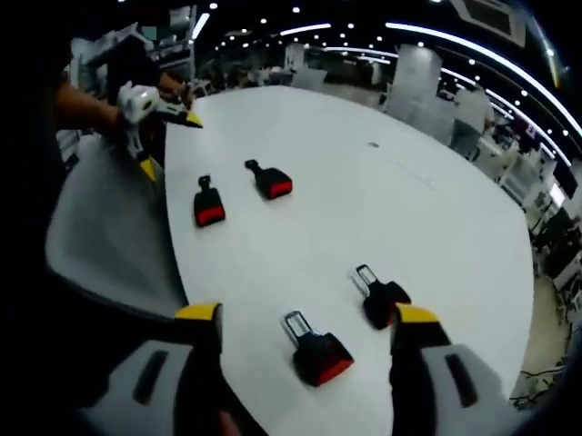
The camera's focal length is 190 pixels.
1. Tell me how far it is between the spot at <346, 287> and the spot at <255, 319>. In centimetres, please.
The direct distance between the spot at <346, 287> and the spot at <255, 319> works out to 11.9 centimetres.
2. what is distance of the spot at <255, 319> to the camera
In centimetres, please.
The spot at <255, 319> sits 19.5 centimetres from the camera.
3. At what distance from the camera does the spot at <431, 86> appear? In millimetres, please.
The spot at <431, 86> appears at a camera distance of 2815 millimetres.
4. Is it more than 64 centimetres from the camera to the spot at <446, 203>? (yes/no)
No.
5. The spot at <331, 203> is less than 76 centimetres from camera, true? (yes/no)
Yes.
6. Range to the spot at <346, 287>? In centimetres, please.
The distance from the camera to the spot at <346, 287> is 23.1 centimetres.
